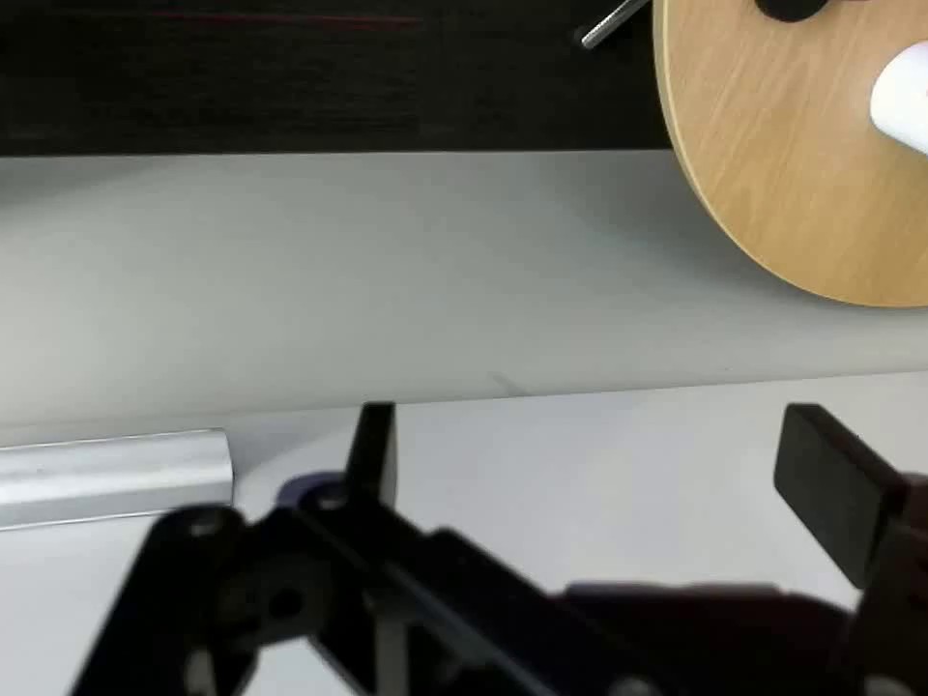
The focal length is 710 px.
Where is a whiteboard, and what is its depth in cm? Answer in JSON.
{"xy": [583, 494], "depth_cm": 59.4}
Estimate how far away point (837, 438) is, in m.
0.137
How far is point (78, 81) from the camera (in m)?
1.218
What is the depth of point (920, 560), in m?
0.092
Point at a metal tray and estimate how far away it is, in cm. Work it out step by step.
Pixel: (32, 478)
Edge pixels: (25, 446), (32, 524)
Apparent span = √((32 - 25)² + (524 - 446)²) = 78 px
True span ≈ 6.1 cm
Depth = focal length × true span / apparent span = 710 × 6.1 / 78 = 55.5 cm
